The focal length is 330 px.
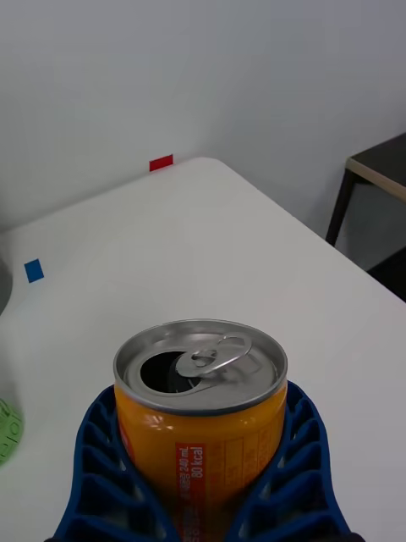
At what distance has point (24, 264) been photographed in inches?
16.67

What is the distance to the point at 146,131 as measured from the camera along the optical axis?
0.494 metres

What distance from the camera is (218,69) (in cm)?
48.9

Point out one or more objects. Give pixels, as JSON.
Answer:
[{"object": "orange can", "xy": [201, 407]}]

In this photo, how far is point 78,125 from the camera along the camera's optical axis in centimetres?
43.4

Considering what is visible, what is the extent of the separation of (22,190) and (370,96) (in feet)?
2.329

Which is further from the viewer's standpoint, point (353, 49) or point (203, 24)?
point (353, 49)

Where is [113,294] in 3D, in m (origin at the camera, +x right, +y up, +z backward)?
(-0.102, -0.026, -0.385)

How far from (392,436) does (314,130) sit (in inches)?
23.75

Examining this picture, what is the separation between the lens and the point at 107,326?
356 millimetres

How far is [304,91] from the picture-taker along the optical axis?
0.603 m

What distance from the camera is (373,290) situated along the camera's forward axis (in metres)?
0.368

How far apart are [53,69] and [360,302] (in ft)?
1.427

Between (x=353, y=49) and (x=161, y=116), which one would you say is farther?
(x=353, y=49)

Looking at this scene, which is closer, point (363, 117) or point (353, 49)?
point (353, 49)

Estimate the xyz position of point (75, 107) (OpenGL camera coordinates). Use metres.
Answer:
(-0.160, 0.209, -0.418)

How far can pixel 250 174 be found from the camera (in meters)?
0.673

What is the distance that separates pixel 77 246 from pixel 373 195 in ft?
2.854
